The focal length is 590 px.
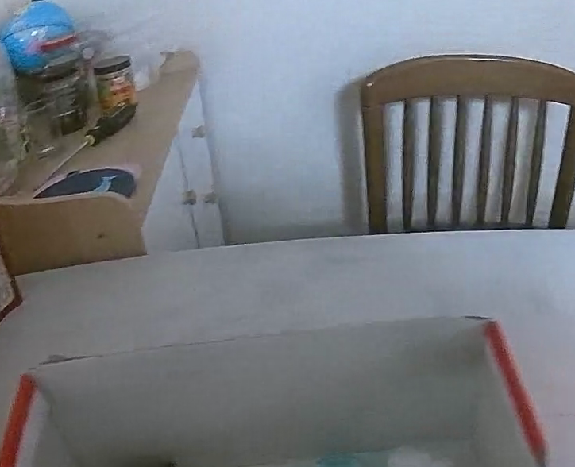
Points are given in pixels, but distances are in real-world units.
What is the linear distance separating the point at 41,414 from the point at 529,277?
16.99 inches

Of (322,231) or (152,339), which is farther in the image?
(322,231)

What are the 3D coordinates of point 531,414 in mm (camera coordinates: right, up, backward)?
(120, -87, -264)

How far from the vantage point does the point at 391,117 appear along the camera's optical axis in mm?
1117

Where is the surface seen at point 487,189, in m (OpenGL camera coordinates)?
(0.409, 0.100, -1.184)

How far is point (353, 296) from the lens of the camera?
0.525 metres

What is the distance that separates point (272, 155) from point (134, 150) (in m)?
0.493

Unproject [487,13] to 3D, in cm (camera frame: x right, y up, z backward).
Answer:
(38.0, 46.0, -109.5)

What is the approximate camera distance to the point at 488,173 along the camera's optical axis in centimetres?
116.3

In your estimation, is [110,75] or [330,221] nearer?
[110,75]

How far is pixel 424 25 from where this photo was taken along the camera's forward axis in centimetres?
111.2

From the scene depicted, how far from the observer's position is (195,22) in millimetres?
1103

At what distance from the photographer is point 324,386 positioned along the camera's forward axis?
34.6cm

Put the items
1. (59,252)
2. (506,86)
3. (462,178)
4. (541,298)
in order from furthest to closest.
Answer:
(462,178), (506,86), (59,252), (541,298)

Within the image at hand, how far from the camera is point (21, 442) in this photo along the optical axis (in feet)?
0.958

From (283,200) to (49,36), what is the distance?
617 millimetres

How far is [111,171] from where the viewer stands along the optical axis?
2.432 feet

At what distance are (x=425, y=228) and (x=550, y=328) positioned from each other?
0.769 m

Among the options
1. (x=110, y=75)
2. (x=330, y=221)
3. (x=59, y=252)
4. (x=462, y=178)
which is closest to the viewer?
(x=59, y=252)

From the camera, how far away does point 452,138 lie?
45.41 inches

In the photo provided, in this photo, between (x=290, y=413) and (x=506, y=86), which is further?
(x=506, y=86)

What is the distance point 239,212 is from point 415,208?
15.22 inches

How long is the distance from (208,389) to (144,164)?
477 millimetres
